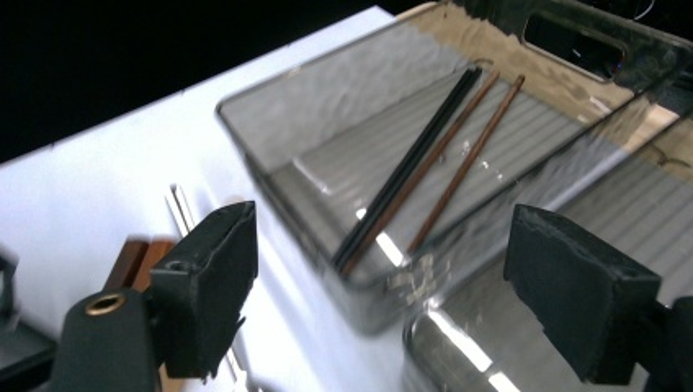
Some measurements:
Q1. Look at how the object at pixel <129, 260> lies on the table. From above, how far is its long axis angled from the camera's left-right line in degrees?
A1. 85°

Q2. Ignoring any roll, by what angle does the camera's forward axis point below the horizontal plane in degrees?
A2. 53°

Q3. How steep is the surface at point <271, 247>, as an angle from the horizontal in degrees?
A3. 0°

